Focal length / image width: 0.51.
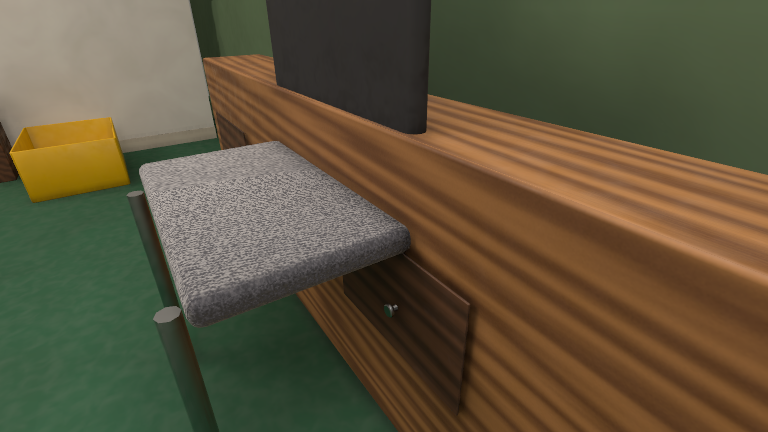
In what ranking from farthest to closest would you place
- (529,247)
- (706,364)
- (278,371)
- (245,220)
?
(278,371) > (245,220) > (529,247) > (706,364)

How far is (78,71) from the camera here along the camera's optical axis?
2574mm

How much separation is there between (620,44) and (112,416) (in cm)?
137.8

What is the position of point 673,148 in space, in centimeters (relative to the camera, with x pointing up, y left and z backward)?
(11.2, -48.1, -66.6)

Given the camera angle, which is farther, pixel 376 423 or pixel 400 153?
pixel 376 423

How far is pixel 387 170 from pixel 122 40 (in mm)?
2827

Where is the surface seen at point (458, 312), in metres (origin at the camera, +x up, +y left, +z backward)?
(-0.142, -0.110, -0.591)

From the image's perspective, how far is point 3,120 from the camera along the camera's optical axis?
246.6 centimetres

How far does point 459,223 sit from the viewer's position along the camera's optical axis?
0.554m

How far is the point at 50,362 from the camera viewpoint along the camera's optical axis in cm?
115.4

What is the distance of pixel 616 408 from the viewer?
419mm

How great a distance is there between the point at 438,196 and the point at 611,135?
401mm

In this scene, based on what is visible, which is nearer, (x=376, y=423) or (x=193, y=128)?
(x=376, y=423)

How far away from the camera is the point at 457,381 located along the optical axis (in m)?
0.644

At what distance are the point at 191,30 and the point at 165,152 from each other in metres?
0.880

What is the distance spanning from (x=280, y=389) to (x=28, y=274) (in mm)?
1221

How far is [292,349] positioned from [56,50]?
102.38 inches

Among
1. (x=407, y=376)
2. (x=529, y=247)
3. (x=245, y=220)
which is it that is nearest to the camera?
(x=529, y=247)

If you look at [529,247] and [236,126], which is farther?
[236,126]

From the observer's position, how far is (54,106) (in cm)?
257.4

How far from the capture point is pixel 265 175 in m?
0.883

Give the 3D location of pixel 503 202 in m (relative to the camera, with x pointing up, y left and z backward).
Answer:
(0.016, -0.142, -0.476)

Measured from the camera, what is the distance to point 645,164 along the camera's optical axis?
490 millimetres
